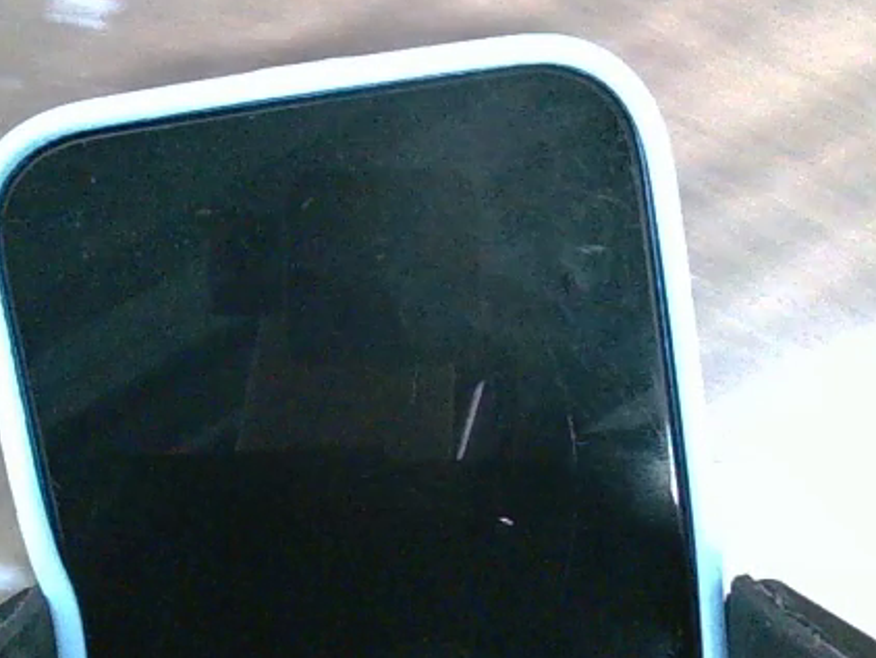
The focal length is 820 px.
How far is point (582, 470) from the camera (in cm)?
9.0
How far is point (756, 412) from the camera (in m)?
0.101
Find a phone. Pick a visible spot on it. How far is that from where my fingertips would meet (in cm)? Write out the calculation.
Where the fingertips would meet: at (403, 633), depth ≈ 9.5 cm
Phone: at (337, 329), depth ≈ 8.9 cm
Forward = object depth − fingertip depth = 8.9 − 9.5 = -0.6 cm
Right of the fingertips ≈ -0.7 cm
Down from the fingertips ≈ -3.6 cm
Straight-line distance = √(forward² + right² + down²) = √((-0.6)² + (-0.7)² + (-3.6)²) = 3.7 cm
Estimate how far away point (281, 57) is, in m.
0.098
